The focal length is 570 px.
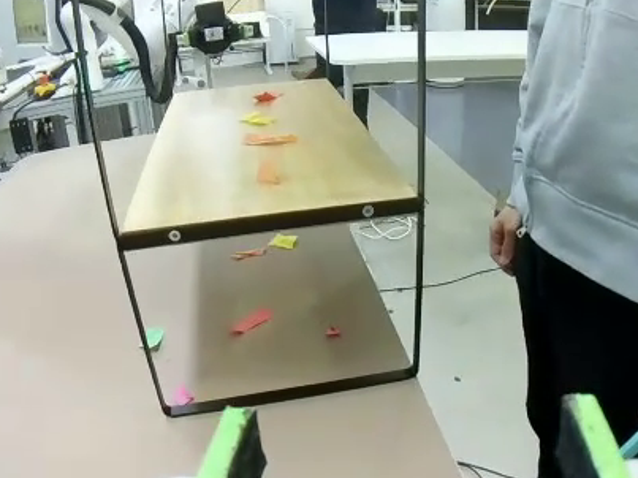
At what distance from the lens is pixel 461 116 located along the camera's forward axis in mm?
3830

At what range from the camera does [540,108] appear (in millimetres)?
607

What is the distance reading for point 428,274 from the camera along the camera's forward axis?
222.0 centimetres

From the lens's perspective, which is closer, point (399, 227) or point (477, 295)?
point (477, 295)

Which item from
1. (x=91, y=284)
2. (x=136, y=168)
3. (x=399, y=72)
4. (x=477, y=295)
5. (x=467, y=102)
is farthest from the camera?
(x=467, y=102)

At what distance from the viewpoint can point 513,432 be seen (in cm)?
145.6

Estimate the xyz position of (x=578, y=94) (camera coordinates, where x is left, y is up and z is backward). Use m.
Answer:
(-0.250, 0.142, -0.503)

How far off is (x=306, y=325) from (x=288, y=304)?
0.132ft

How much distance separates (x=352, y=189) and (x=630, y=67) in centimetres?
28.7

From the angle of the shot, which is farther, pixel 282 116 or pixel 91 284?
pixel 91 284

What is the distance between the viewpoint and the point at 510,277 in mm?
2141

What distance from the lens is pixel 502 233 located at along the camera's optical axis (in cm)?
82.3

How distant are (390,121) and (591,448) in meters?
3.684

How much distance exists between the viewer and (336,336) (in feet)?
1.683

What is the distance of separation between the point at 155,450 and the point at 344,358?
0.177m

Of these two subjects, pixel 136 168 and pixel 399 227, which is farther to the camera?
pixel 399 227

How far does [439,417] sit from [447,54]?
3.890 ft

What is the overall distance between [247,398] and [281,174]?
0.581 ft

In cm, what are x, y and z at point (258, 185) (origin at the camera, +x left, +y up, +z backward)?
(4.4, 3.9, -41.7)

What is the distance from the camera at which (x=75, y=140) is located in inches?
109.68

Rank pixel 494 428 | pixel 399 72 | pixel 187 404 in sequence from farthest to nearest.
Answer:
pixel 399 72 > pixel 494 428 > pixel 187 404

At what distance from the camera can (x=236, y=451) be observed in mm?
117

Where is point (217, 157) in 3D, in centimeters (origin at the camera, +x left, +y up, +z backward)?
(8.7, 6.9, -48.1)
